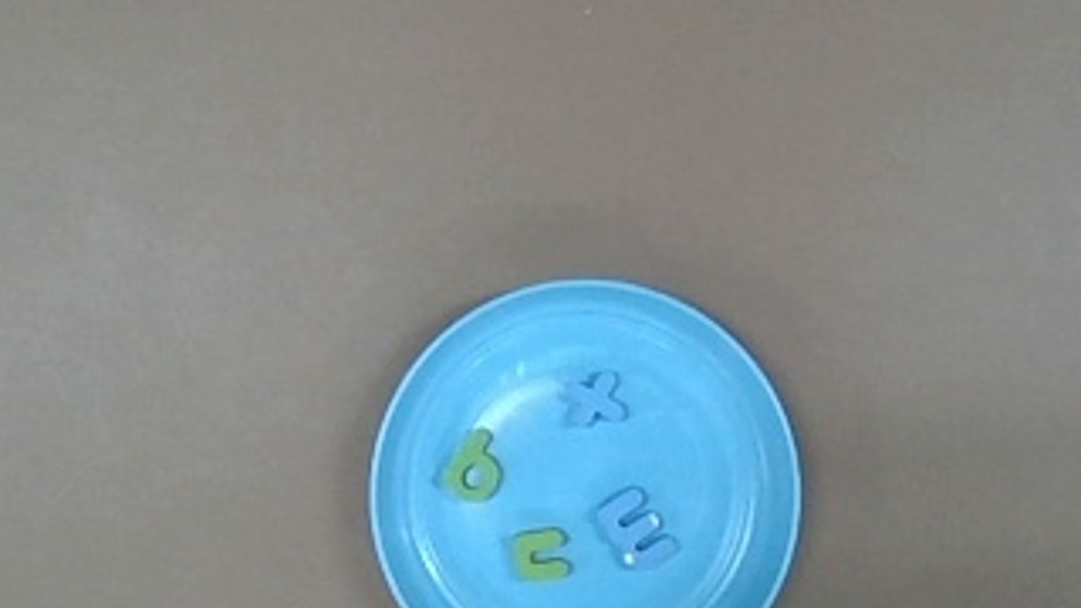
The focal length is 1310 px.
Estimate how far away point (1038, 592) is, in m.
0.637
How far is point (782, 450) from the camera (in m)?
0.612
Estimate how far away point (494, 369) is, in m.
0.627
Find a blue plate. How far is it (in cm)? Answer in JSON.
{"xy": [582, 467], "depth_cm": 62.8}
